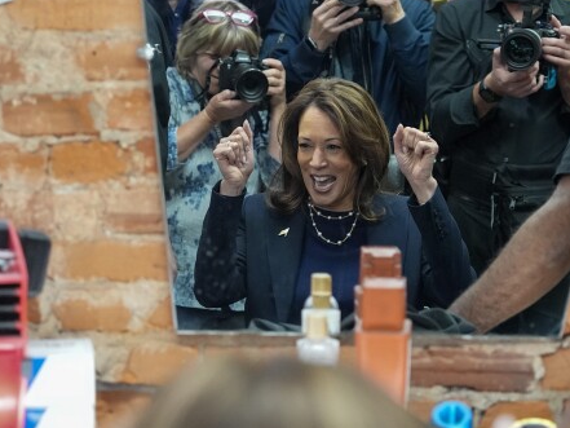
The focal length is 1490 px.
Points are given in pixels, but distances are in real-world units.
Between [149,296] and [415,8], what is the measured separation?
70 cm

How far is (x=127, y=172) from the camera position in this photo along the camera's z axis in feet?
8.70

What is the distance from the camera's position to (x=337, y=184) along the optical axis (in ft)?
8.67

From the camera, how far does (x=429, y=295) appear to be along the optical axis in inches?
104

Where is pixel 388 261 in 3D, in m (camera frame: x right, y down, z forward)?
(0.17, 0.08, 2.51)

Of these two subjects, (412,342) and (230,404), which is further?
(412,342)

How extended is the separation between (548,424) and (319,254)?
0.54 metres

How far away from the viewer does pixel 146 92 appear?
263 centimetres

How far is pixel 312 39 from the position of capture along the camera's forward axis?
8.63 feet

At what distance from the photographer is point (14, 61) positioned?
2638mm

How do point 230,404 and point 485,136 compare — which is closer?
point 230,404

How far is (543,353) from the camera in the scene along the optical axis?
265 cm

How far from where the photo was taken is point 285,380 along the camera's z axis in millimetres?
969

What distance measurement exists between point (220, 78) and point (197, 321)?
17.2 inches

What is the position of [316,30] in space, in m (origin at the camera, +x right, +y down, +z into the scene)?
(0.05, -0.33, 2.63)

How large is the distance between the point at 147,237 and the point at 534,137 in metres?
0.71

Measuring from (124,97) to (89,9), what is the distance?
0.55ft

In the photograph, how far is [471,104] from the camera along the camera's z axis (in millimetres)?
2636

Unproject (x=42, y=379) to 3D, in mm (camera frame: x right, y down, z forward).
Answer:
(-396, 269, 2462)

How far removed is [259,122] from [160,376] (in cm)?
49

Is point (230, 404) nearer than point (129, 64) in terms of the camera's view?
Yes
